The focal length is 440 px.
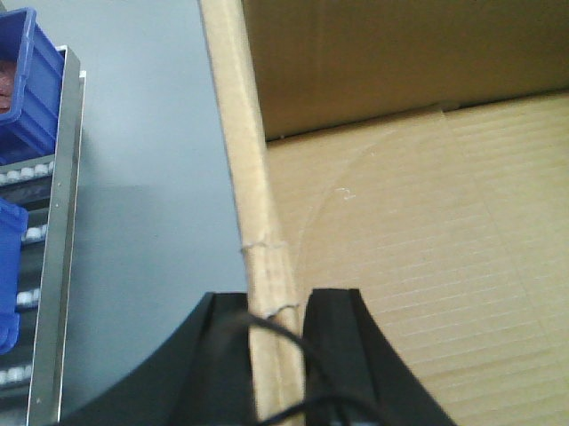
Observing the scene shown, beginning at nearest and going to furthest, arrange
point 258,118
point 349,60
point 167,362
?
1. point 167,362
2. point 258,118
3. point 349,60

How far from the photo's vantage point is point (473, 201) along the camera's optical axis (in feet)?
1.02

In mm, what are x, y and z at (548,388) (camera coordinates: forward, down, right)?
(279, 123, 173)

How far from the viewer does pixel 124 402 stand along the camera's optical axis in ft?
0.22

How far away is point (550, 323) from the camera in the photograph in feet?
0.90

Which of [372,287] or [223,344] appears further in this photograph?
[372,287]

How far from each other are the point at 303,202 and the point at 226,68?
0.20 metres

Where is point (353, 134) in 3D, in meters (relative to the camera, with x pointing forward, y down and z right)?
(0.333, -0.045, 0.060)

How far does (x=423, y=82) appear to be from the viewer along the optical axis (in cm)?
30.7

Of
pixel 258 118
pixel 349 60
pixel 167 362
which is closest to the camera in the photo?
pixel 167 362

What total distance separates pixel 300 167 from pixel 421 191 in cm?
8.8

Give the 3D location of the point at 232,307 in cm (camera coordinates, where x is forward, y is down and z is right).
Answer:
(10.2, 2.6, -0.9)

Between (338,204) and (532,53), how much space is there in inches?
6.54

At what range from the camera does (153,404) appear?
2.63 inches

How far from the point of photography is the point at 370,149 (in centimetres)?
32.9

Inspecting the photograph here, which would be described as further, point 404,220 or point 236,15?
point 404,220

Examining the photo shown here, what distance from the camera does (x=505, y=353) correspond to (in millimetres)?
279

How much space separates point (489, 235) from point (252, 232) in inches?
9.81

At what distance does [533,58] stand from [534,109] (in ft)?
0.17

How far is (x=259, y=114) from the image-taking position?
129 millimetres

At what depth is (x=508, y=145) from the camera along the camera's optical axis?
330 mm

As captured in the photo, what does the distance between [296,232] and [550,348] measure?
177 mm

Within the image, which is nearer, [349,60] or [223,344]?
[223,344]
